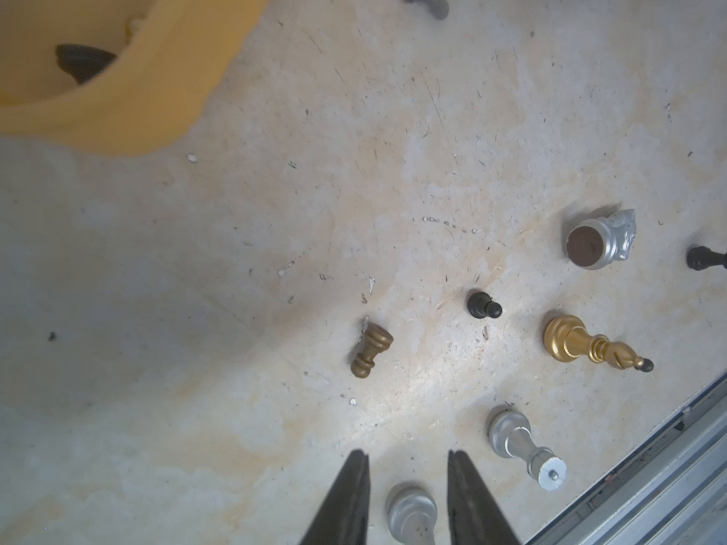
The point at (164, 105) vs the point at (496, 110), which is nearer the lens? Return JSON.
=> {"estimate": "point at (164, 105)"}
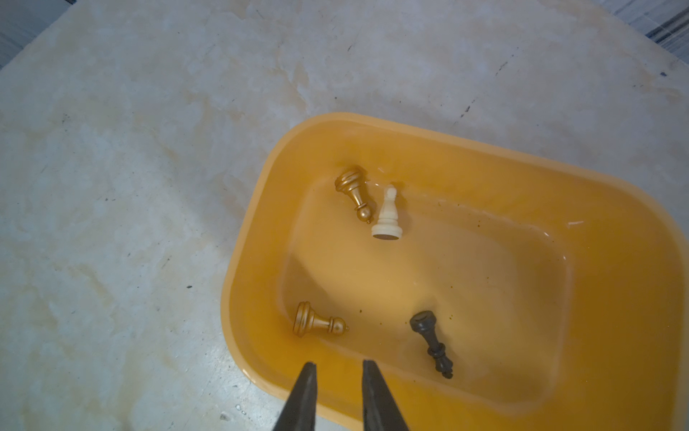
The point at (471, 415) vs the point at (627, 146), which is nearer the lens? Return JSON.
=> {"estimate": "point at (471, 415)"}
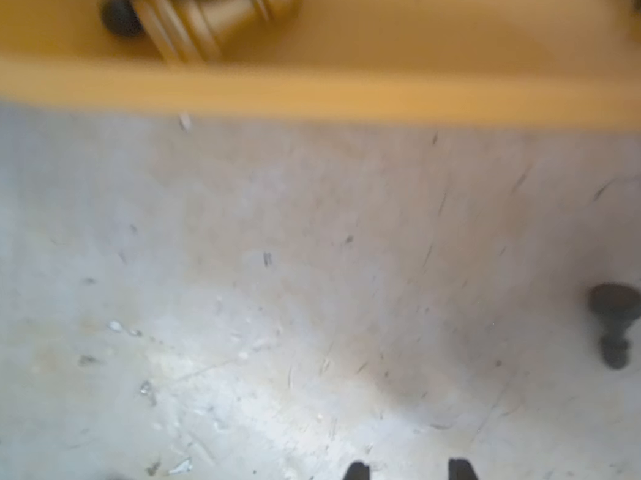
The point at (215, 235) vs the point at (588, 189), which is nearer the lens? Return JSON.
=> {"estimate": "point at (588, 189)"}
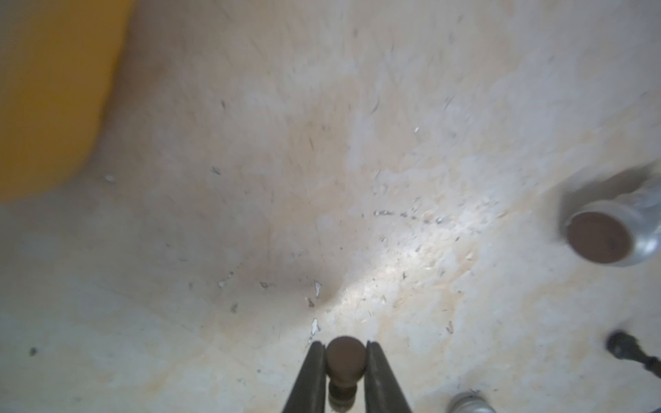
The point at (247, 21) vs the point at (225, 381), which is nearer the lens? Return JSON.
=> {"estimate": "point at (247, 21)"}
